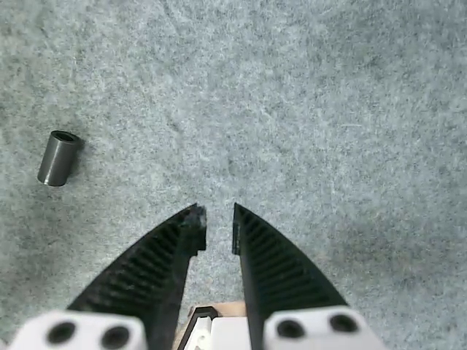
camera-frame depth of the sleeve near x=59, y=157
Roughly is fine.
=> Approximately 0.22m.
